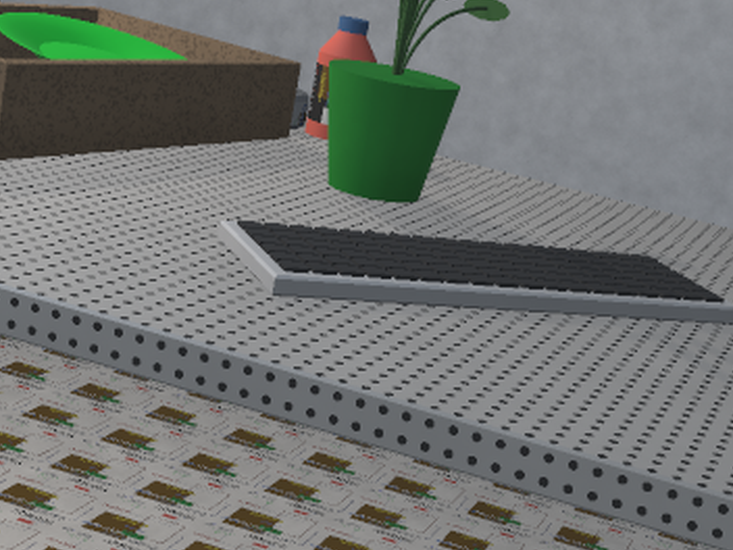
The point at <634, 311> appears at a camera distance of 42.5 inches.
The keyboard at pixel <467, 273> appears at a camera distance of 41.6 inches.
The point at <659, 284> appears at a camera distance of 44.3 inches.
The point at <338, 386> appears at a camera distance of 33.2 inches.
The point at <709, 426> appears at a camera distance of 34.6 inches.
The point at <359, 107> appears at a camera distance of 50.7 inches.
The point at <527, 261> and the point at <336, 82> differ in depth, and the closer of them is the point at <527, 261>.
